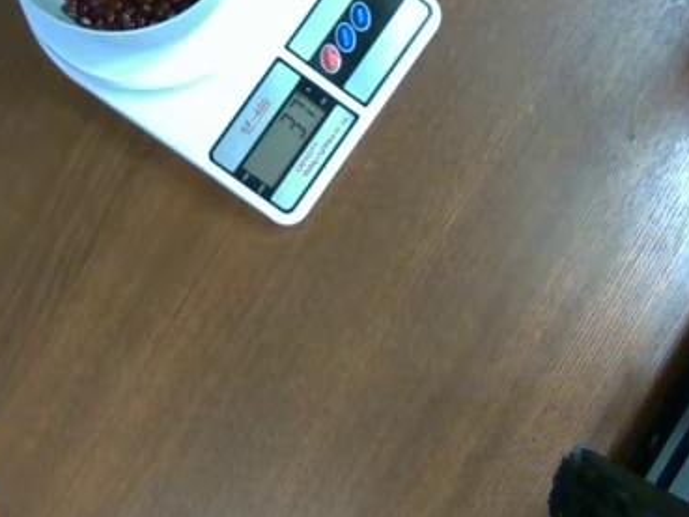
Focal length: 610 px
1. Given the gripper's current pointing direction, how far ahead of the fingertips is the scale at [260, 90]? A rough figure will do.
27 cm along the approach axis.
2. can u tell if the scale at [260, 90] is left or right of gripper
For the scale at [260, 90], it's left.
